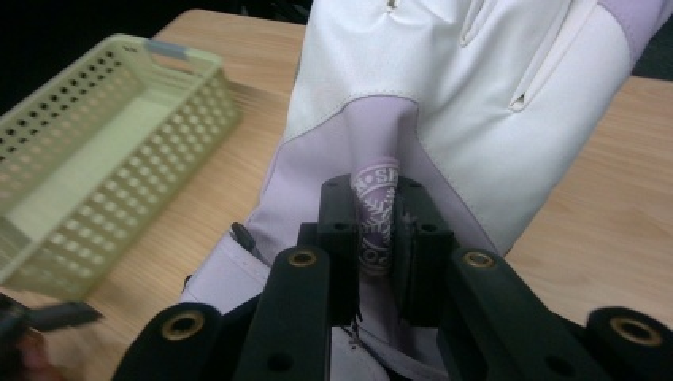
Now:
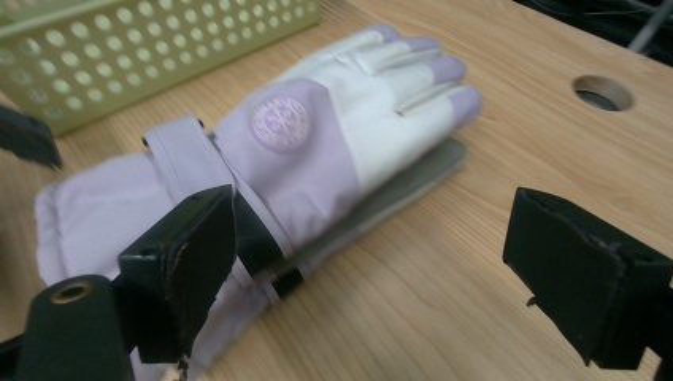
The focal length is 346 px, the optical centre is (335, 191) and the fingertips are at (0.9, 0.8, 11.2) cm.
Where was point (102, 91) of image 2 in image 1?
[101, 254]
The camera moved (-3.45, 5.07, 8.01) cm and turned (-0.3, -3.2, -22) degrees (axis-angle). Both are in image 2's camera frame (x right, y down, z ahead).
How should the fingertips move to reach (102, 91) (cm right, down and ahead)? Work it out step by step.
In image 1: (101, 254)
Lens distortion: small
Corrected for the turn = (101, 254) rotated by (0.3, 3.2, 22) degrees = (122, 165)
Shift in y = 165 − 91 = 74 px
Pixels from centre = 165 − 191 = -26 px
Depth = (focal length × move down − pixels from centre × move ahead) ÷ shift = (346 × 5.07 − (-26) × 8.01) ÷ 74 = (1754.22 − (-208.26)) ÷ 74 = 1962.48 ÷ 74 = 26.5 cm
Right of the camera ≈ -18.0 cm
Down from the camera ≈ -7.8 cm
From the fingertips = (right, down, depth) − fingertips = (-18.0, -7.8, 26.5) − (0.9, 0.8, 11.2) = (-18.9, -8.6, 15.3) cm
Between the fingers? no
